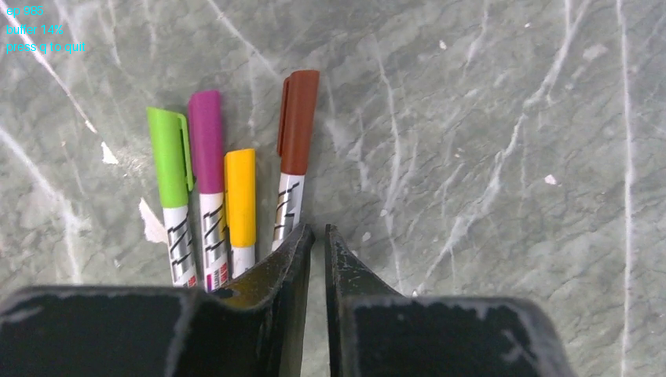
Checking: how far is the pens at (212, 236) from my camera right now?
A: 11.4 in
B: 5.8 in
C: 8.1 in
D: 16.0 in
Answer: B
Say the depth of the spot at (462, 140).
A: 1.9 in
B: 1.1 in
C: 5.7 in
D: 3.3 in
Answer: C
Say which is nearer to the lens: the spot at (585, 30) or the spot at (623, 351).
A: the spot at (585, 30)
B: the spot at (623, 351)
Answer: A
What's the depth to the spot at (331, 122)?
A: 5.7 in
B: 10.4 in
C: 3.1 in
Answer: A
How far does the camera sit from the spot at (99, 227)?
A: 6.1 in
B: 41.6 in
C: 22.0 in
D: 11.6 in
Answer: A
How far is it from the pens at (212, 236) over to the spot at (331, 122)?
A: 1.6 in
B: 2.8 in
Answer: B
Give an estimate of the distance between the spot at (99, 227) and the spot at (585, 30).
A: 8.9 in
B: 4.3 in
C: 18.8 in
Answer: A
